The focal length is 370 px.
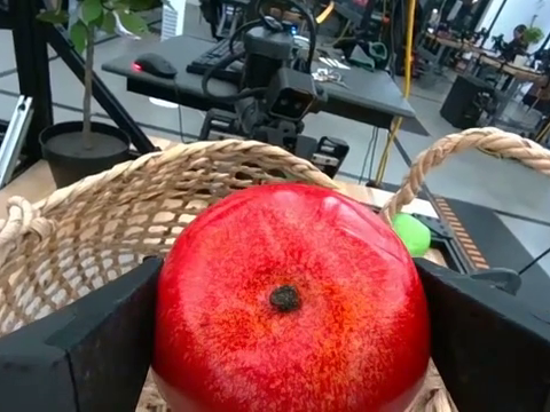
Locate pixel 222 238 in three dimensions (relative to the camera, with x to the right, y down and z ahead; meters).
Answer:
(-0.013, 0.008, 0.088)

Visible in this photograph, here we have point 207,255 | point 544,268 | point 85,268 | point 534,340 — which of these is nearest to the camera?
point 534,340

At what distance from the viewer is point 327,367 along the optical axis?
0.248 ft

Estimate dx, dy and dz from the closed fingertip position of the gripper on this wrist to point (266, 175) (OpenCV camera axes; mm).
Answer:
(-13, -45, 210)

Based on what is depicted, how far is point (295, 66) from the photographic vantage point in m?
0.453

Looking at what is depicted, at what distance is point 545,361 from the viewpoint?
6.4cm

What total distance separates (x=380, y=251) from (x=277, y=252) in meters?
0.025

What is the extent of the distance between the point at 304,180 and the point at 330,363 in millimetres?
228

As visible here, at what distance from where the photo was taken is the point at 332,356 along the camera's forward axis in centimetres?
7.7

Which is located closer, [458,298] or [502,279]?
[458,298]

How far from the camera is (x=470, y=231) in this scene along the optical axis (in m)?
2.556

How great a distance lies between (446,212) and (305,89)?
8.354ft

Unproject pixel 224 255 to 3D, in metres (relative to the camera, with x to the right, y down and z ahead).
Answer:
(-0.012, 0.012, 0.086)

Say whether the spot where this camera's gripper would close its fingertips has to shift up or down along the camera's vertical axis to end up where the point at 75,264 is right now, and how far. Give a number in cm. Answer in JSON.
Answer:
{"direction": "down", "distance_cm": 4.0}

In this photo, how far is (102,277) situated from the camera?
408 mm

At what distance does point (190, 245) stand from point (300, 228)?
0.027 m

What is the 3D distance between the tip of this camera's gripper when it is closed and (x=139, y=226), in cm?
30.9

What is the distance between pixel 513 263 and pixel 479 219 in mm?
481

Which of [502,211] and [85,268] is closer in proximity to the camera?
[85,268]

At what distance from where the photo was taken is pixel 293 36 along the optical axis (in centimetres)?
47.2

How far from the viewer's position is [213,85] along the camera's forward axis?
37.06 inches

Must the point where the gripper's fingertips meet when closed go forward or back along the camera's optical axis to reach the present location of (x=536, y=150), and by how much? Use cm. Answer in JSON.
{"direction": "forward", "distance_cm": 8.2}

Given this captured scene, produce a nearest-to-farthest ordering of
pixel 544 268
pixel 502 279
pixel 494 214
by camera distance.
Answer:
pixel 502 279 < pixel 544 268 < pixel 494 214

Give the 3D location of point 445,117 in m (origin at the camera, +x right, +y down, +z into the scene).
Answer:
(2.159, -1.130, 4.806)

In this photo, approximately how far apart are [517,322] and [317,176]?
8.87 inches

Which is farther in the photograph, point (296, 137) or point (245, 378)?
point (296, 137)

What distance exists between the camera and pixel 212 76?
0.981 metres
